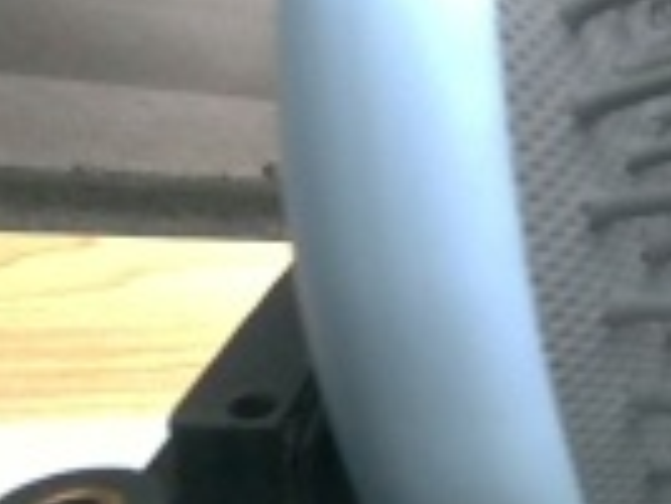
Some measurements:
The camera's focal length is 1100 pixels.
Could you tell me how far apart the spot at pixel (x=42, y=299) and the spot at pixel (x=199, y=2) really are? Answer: roughly 155.6 cm
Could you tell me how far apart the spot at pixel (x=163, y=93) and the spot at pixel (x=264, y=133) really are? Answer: roughly 14.3 cm
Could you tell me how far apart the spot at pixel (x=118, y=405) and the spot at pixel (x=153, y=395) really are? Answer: roughly 1.0 cm
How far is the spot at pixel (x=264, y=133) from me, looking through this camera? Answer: roughly 159.6 cm
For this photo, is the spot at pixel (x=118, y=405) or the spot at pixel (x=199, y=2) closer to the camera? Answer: the spot at pixel (x=118, y=405)
